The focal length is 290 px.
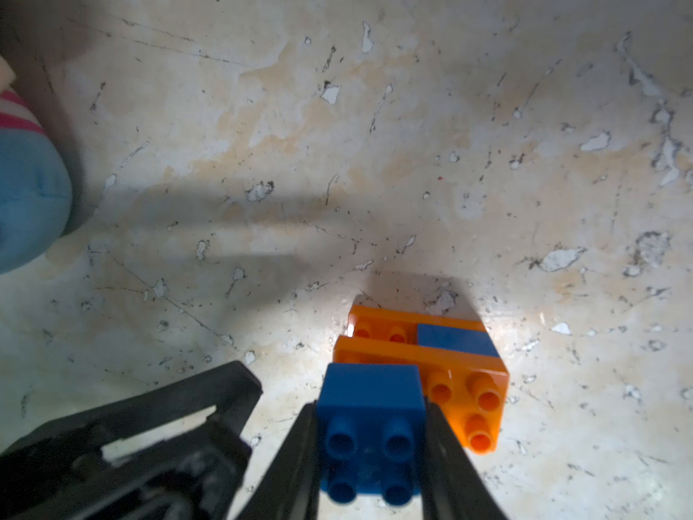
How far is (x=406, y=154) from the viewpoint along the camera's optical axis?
0.124 m

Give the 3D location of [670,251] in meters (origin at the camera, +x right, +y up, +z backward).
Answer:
(0.135, 0.003, -0.115)

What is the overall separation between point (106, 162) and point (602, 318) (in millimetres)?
244

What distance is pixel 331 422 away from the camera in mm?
80

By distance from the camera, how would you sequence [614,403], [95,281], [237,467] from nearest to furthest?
[237,467]
[614,403]
[95,281]

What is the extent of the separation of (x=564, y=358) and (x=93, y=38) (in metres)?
0.256

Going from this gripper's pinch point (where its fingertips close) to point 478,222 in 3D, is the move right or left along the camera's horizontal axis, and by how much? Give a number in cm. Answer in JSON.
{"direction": "right", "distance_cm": 5.3}

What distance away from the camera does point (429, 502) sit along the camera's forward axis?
78 millimetres

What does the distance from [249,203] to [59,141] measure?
10.1 cm

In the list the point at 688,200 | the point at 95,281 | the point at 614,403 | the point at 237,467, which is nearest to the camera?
the point at 237,467

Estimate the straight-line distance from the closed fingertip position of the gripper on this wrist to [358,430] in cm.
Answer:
1.7

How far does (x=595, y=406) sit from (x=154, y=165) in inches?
9.36

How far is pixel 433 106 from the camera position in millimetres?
118

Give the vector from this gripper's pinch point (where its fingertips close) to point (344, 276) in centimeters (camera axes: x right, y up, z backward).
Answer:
(-0.5, 4.2, -4.5)

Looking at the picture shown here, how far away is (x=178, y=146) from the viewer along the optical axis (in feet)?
0.462

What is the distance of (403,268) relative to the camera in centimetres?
13.6

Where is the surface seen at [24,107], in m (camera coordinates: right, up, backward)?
(-0.139, 0.061, -0.131)

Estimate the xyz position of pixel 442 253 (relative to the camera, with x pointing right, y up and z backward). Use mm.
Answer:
(44, 3, -131)

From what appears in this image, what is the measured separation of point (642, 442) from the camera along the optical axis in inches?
5.31

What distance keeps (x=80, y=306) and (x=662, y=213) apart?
28.8 centimetres

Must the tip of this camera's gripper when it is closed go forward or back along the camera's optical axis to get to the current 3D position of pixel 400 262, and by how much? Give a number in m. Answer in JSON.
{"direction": "forward", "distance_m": 0.039}

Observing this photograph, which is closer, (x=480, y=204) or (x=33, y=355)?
(x=480, y=204)

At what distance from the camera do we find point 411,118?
121 millimetres

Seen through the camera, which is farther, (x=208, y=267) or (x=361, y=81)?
(x=208, y=267)

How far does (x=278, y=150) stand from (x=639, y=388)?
195 millimetres

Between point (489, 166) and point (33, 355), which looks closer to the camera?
point (489, 166)

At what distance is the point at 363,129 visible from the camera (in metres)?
0.125
